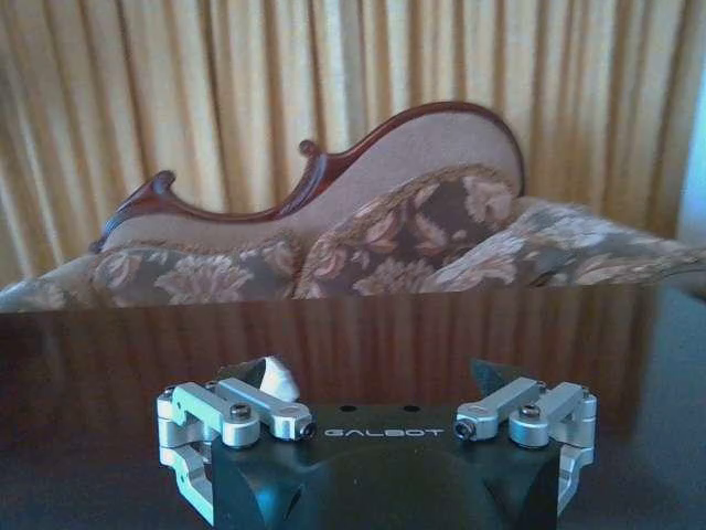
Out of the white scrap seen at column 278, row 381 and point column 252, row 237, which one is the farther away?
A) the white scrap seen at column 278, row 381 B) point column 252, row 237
B

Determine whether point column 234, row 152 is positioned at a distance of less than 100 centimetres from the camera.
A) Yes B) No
B

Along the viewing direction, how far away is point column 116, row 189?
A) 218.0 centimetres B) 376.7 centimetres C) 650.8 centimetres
A

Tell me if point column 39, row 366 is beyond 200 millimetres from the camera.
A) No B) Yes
B

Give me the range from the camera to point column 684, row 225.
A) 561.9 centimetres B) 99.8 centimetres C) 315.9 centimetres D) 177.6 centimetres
D

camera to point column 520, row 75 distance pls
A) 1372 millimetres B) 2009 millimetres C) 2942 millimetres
B

